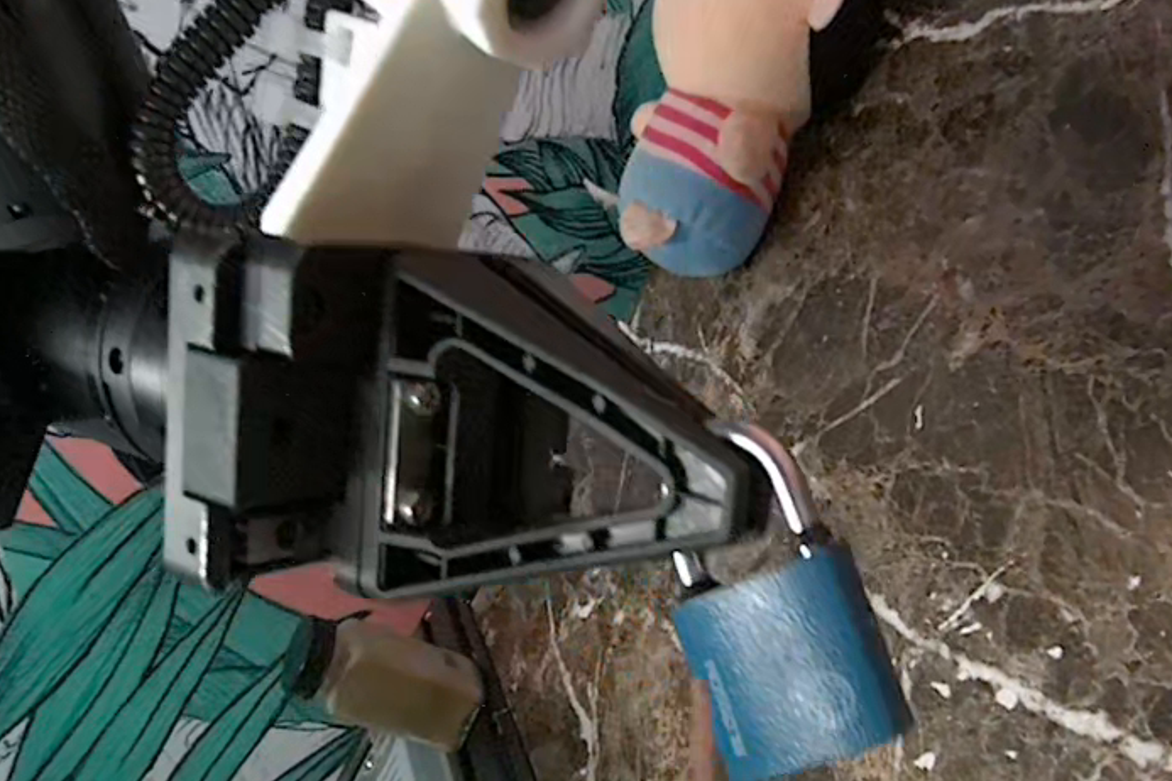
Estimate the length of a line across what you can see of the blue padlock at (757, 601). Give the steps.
Actual span ~ 3.5 cm
Edges: (677, 630), (856, 567)
Apparent span = sqrt((856 - 677)**2 + (630 - 567)**2) = 190 px
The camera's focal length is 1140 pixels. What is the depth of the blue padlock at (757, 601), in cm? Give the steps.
Distance = focal length * actual span / apparent span = 1140 * 3.5 / 190 = 21.0 cm
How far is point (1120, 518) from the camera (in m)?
0.34
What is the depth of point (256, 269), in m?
0.21
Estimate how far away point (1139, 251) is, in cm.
37.4
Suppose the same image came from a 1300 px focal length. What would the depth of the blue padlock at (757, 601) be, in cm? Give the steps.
Distance = focal length * actual span / apparent span = 1300 * 3.5 / 190 = 23.9 cm
